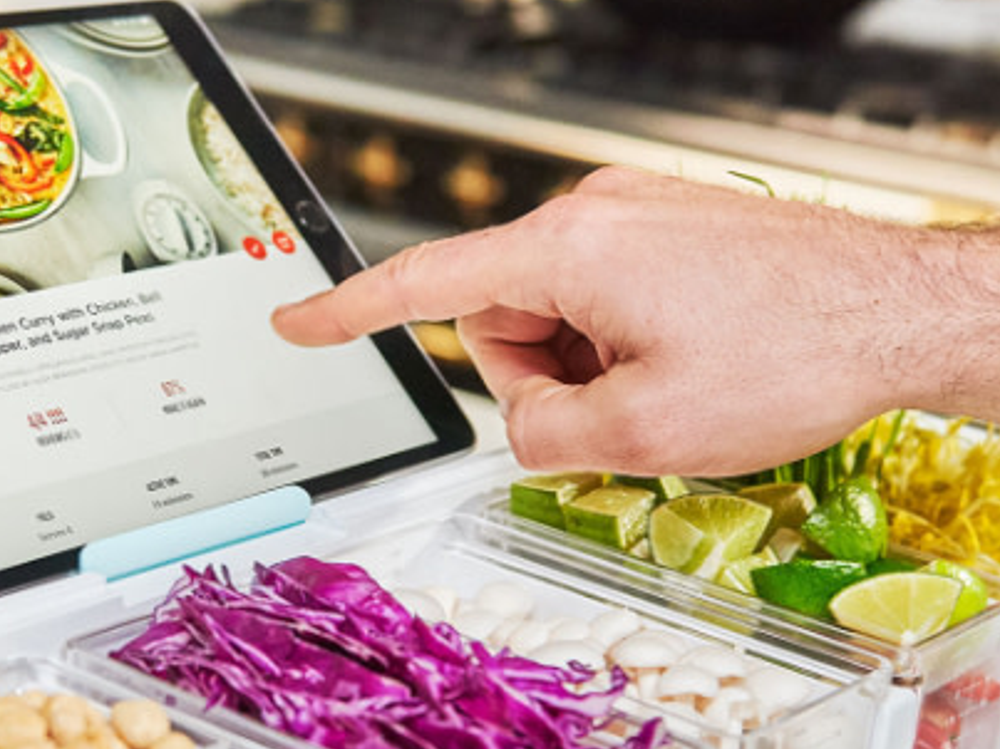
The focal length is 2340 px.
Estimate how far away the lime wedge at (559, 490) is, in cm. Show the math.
Opposite edges: (511, 484), (603, 483)
Real size ≈ 4.2 cm
Size in pixels = sqrt((603 - 511)^2 + (484 - 483)^2) = 92 px
Depth = focal length * real size / size in pixels = 2340 * 4.2 / 92 = 106.8 cm
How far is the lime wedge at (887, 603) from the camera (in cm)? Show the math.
Opposite edges: (829, 604), (958, 604)
Real size ≈ 5.1 cm
Size in pixels = 958 - 829 = 129 px
Depth = focal length * real size / size in pixels = 2340 * 5.1 / 129 = 92.5 cm
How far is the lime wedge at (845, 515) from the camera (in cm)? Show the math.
Opposite edges: (801, 527), (889, 526)
Real size ≈ 3.8 cm
Size in pixels = sqrt((889 - 801)^2 + (527 - 526)^2) = 88 px
Depth = focal length * real size / size in pixels = 2340 * 3.8 / 88 = 101.0 cm
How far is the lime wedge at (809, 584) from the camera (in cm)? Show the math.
Opposite edges: (751, 572), (861, 580)
Real size ≈ 4.5 cm
Size in pixels = sqrt((861 - 751)^2 + (580 - 572)^2) = 110 px
Depth = focal length * real size / size in pixels = 2340 * 4.5 / 110 = 95.7 cm
